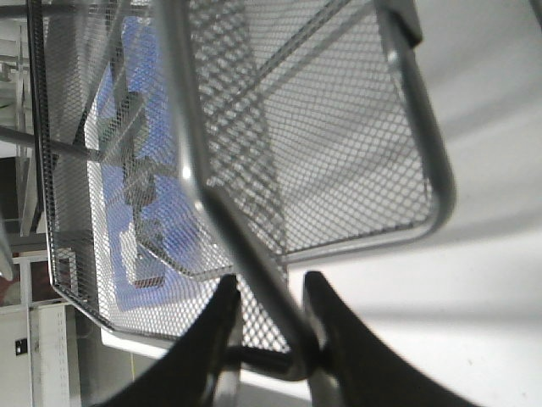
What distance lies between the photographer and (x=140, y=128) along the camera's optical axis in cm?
25.0

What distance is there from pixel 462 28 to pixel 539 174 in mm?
62

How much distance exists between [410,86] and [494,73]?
56 mm

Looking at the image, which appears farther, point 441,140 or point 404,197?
point 404,197

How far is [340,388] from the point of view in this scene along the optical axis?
6.4cm

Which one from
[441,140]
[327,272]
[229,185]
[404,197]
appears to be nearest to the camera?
[441,140]

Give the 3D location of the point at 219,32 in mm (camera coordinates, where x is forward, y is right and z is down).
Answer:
(158, -18, -61)

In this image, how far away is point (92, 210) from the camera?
0.28m

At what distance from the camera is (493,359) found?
0.16 m

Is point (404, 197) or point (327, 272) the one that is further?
point (327, 272)

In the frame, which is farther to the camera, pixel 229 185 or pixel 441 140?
pixel 229 185

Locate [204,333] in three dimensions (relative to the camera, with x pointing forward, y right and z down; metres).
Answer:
(0.082, -0.013, 0.027)

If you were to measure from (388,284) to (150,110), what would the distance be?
0.525 feet

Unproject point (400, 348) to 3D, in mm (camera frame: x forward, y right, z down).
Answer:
(192, 60, 70)

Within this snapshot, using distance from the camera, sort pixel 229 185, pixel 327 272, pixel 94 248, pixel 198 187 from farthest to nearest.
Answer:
pixel 94 248
pixel 327 272
pixel 229 185
pixel 198 187

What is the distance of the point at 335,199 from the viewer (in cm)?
22.0

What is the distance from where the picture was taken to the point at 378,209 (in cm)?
20.4

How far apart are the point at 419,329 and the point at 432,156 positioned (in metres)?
0.10

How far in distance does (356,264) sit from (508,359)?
0.08 metres

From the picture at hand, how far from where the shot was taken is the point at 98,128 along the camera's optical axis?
0.28 meters

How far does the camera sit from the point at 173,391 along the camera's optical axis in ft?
0.21

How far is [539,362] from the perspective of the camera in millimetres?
143

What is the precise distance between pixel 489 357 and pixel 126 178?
0.21 metres
